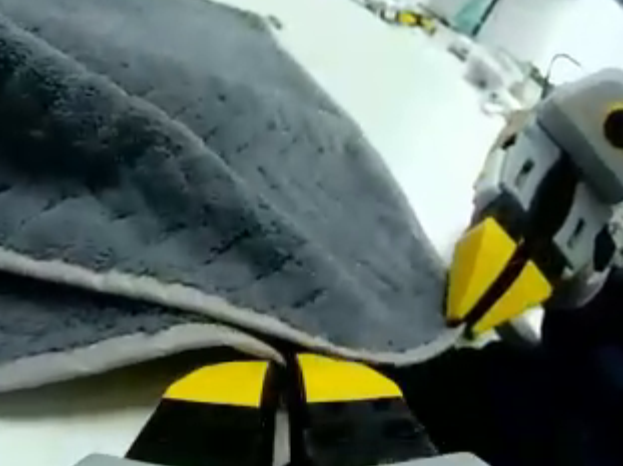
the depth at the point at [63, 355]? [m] 0.093 meters
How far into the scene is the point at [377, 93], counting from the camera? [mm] 463 millimeters
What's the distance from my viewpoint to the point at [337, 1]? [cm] 94.1 centimeters
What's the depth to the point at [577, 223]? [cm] 20.7 centimeters
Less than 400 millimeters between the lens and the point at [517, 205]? Yes
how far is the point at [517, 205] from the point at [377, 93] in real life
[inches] 11.9 inches
